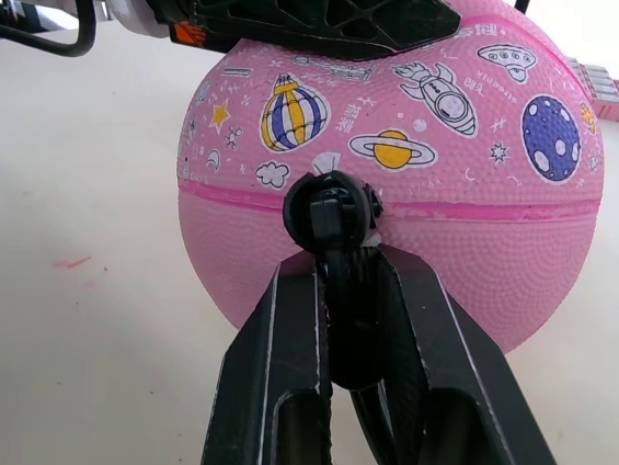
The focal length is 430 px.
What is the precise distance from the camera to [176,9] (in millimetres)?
144

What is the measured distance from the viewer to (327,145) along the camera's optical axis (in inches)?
4.33

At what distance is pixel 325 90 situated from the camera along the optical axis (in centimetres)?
11.7

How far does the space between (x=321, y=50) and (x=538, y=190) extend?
72 millimetres

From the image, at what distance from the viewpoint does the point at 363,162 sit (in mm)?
107

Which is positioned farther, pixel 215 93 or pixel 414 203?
pixel 215 93

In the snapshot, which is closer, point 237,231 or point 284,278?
point 284,278

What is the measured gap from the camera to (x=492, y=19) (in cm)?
12.7

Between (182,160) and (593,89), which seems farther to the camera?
(593,89)

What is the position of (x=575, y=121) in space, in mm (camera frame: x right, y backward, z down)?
(78, -124, -33)

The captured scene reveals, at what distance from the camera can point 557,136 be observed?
11.8 centimetres

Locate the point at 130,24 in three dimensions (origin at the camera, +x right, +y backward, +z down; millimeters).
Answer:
(-67, -156, -78)

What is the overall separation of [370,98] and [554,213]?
0.202 feet

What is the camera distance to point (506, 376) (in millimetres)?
62

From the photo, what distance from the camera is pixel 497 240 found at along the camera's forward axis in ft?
0.37

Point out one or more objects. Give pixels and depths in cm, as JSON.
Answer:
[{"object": "black hose", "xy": [352, 336], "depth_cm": 8.6}]

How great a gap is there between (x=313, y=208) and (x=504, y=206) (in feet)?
0.18

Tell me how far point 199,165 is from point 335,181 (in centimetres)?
6.0
